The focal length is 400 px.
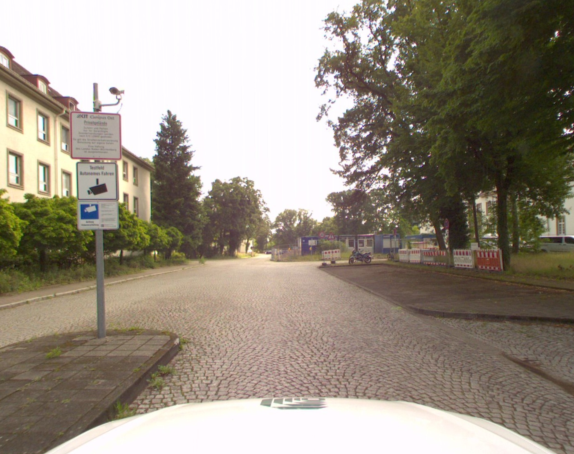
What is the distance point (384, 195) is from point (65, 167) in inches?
966

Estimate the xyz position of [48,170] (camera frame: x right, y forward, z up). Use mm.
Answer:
(-16726, 28061, 3888)

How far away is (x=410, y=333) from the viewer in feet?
23.7

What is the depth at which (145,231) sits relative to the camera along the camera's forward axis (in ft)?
101

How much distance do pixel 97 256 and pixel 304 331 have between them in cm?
2505

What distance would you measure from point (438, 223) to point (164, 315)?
96.5ft

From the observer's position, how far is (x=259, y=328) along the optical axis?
7630mm

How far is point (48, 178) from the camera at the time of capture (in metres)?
28.0

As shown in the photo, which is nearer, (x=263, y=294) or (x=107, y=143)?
(x=107, y=143)

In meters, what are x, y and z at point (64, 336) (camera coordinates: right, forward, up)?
(-3.52, 6.18, -1.71)

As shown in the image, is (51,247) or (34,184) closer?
(51,247)

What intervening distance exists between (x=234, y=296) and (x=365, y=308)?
451cm

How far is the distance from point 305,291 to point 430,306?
19.1 ft

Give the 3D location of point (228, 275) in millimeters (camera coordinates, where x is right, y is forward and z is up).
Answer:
(-3665, 24733, -3006)

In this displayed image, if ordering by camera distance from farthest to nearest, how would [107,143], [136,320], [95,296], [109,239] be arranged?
[109,239], [95,296], [136,320], [107,143]

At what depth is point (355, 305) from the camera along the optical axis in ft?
36.0

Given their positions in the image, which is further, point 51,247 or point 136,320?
point 51,247

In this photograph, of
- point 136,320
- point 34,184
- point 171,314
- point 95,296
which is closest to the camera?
point 136,320

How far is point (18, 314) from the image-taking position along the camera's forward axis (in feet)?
36.1

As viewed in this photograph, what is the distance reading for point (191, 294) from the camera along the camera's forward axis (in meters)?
13.7

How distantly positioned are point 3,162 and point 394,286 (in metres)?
23.1

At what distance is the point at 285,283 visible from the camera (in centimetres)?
1815

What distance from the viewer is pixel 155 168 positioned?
45884 millimetres
